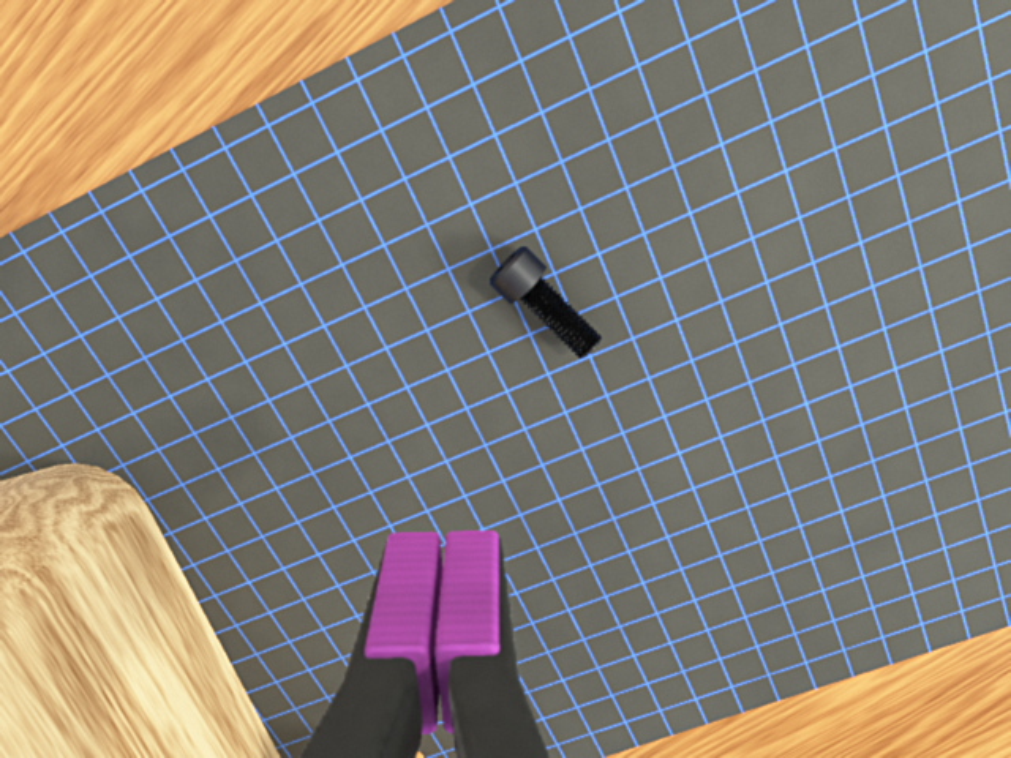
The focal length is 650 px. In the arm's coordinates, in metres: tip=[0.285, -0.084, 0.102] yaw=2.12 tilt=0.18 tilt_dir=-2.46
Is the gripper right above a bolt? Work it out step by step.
Bolt: at (544, 300)
Spot straight below the gripper: (479, 366)
Gap right in the image ~ 0.020 m
Gap up in the image ~ 0.024 m
Image right, in the arm's axes = (cos(yaw), sin(yaw)) = (cos(2.12), sin(2.12)) = (-0.522, 0.853)
Image up, in the arm's axes = (-sin(yaw), cos(yaw)) = (-0.853, -0.522)
Move = gap right * image right + gap up * image up = 0.020 * (-0.522, 0.853) + 0.024 * (-0.853, -0.522) = (-0.031, 0.005) m
New position = tip + move = (0.285, -0.084) + (-0.031, 0.005) = (0.254, -0.079) m
Distance to move = sqrt((-0.031)**2 + 0.005**2) = 0.031 m
Lined up (within 0.02 m)? 0.031 >= 0.02, so no
